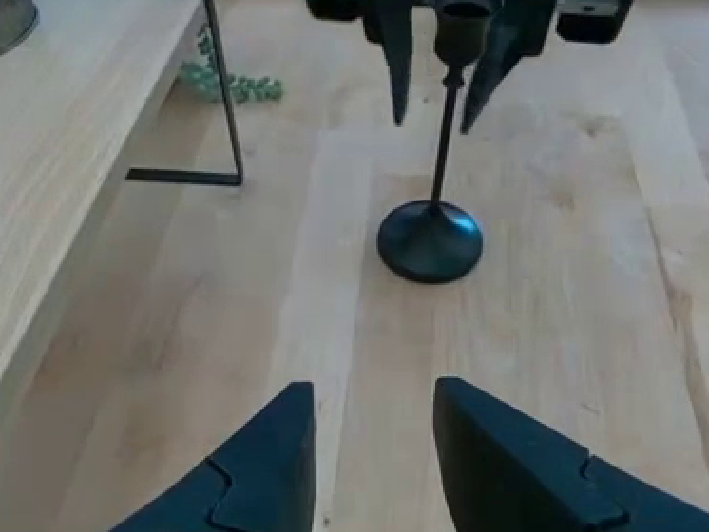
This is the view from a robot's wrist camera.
Operator: Estimate depth: the point at (632, 160). Use centimetres. Return JSON.
Robot: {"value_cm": 47.4}
Operator: The point at (592, 80) — depth? Use centimetres. Return JSON.
Robot: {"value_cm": 54.0}
Operator: The point at (268, 190) is further than the point at (675, 312) by how much? Use centimetres. Return JSON.
Robot: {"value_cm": 7.1}
Operator: farther from camera: the point at (164, 354) than the point at (92, 238)? Return JSON.
Robot: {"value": true}
Operator: does the point at (189, 365) sit further than 20 cm away from the lens
Return JSON.
Robot: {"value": true}
